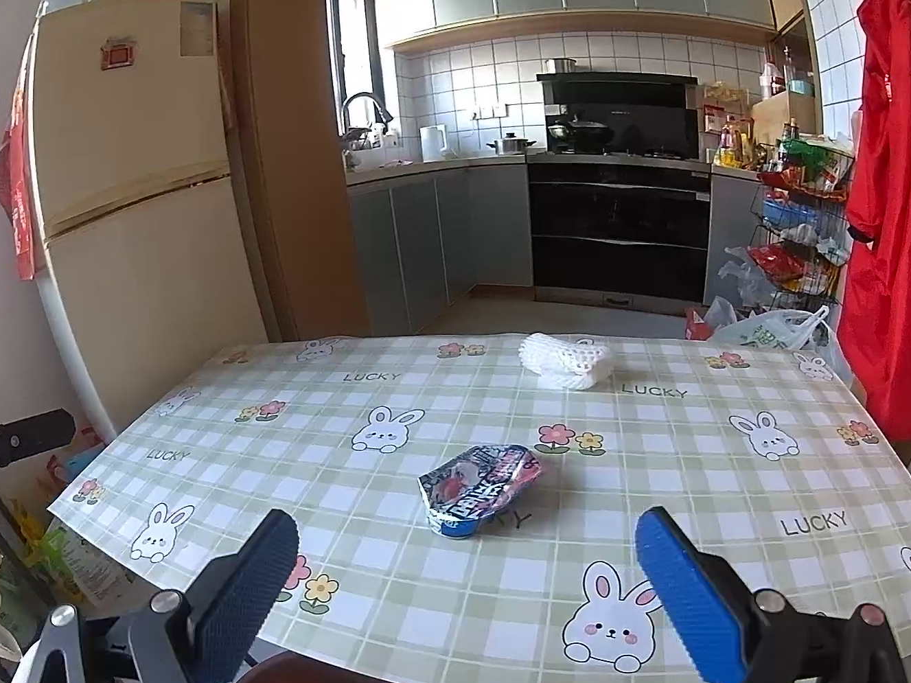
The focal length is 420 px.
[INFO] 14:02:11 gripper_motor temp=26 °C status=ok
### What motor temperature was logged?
26 °C

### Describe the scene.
A table with a printed cover stands in a kitchen, holding a shiny wrapped package and a piece of white foam netting. Behind it are grey cabinets, a black stove and a tiled wall. A fridge is on the left, and a cluttered wire rack and red fabric are on the right.

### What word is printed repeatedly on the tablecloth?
Lucky

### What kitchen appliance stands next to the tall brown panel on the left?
Fridge

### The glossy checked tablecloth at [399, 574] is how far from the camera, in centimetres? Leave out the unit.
33.2

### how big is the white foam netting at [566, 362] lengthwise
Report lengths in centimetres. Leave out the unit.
13.1

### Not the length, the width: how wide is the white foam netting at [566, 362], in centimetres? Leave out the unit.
6.5

